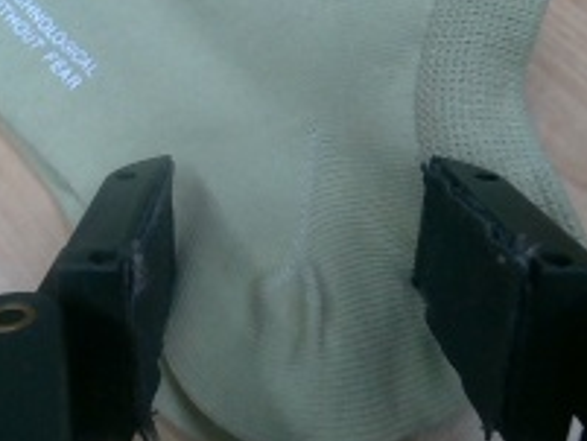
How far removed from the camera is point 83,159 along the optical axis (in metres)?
0.10

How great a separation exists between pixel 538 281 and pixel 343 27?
5.5 centimetres

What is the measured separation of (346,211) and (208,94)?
0.03 m

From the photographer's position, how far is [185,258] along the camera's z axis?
95 mm

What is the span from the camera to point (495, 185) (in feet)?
0.28

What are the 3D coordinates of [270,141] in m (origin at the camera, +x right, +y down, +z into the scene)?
(-0.004, -0.013, 0.100)

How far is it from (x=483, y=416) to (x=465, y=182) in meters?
0.03

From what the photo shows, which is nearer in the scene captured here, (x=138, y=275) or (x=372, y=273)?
(x=138, y=275)

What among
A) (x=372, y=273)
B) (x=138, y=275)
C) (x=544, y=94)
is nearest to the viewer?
(x=138, y=275)

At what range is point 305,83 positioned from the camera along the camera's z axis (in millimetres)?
103

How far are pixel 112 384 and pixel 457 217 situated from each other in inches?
1.85

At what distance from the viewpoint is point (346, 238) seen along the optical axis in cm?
9.5

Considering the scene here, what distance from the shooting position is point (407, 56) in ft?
0.33

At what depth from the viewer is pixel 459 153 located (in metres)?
0.10

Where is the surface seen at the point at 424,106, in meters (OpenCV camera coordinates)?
(0.020, -0.018, 0.098)

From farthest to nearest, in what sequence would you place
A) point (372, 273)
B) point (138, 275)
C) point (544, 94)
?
1. point (544, 94)
2. point (372, 273)
3. point (138, 275)

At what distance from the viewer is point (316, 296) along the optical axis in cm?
9.2

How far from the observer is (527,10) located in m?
0.10

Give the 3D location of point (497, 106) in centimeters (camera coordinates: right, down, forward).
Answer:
(3.1, -1.8, 9.9)

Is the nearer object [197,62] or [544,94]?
[197,62]

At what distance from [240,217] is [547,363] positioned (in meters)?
0.05
